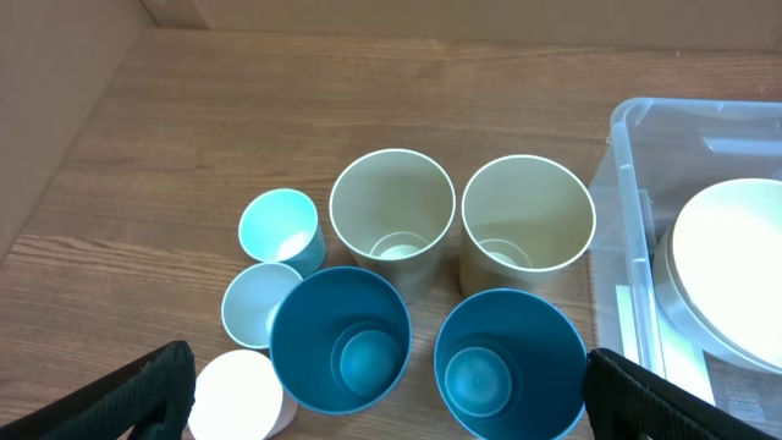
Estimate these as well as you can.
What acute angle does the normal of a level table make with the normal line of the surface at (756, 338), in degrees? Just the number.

9

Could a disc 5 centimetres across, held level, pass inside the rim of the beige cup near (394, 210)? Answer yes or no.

Yes.

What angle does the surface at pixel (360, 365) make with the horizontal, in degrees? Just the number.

5

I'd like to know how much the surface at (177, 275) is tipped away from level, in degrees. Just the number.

0

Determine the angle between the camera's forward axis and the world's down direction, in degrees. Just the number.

26

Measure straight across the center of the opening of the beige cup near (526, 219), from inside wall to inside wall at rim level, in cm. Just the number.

9

